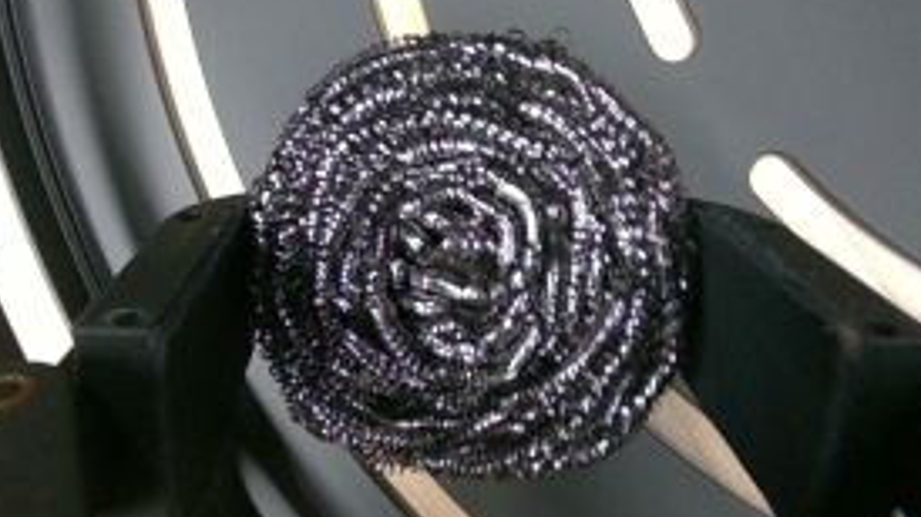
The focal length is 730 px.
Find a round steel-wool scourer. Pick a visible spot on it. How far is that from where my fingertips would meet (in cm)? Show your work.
Where the fingertips would meet: pixel (449, 233), depth ≈ 11.2 cm
Round steel-wool scourer: pixel (468, 199), depth ≈ 7.5 cm
Ahead = object depth − fingertip depth = 7.5 − 11.2 = -3.7 cm
Right of the fingertips ≈ -0.1 cm
Down from the fingertips ≈ -0.6 cm
Total distance = √(ahead² + right² + down²) = √((-3.7)² + (-0.1)² + (-0.6)²) = 3.7 cm
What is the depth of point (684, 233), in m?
0.079
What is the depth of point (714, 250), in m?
0.081
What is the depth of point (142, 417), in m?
0.065
